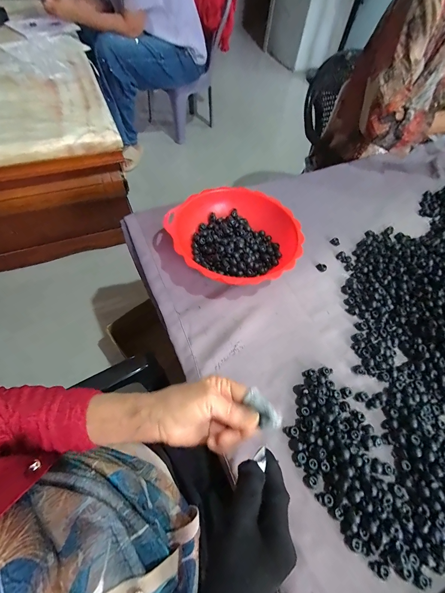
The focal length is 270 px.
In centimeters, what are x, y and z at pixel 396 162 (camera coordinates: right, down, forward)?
(53.5, -41.4, 82.7)

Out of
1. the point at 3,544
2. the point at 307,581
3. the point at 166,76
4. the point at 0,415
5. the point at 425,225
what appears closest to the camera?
the point at 3,544

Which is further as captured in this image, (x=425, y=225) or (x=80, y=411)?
(x=425, y=225)

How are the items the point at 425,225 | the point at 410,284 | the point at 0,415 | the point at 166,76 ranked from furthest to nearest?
the point at 166,76
the point at 425,225
the point at 410,284
the point at 0,415

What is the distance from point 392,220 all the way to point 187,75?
1489mm

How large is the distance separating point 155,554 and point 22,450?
0.169 meters

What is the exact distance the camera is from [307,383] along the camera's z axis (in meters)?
0.424

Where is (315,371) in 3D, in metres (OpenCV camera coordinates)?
(0.149, 0.120, 0.430)

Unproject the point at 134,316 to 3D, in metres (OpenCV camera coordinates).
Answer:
(-0.273, 0.062, 0.834)

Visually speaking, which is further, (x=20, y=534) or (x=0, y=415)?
(x=0, y=415)

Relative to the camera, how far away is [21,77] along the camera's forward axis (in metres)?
0.996

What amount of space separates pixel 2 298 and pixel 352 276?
4.540 ft

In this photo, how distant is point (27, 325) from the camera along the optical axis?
4.076 feet

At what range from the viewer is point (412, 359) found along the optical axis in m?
0.455

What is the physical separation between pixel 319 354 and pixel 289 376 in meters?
0.071

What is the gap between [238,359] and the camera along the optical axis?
43.6cm

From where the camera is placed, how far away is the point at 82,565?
22.7 cm

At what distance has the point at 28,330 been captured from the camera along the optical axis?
4.091 feet

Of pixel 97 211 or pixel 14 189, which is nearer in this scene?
pixel 14 189

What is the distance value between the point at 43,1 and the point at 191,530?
192.4cm

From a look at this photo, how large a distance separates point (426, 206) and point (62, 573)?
95.2 centimetres

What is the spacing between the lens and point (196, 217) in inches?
21.73

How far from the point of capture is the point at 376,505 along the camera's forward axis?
334mm
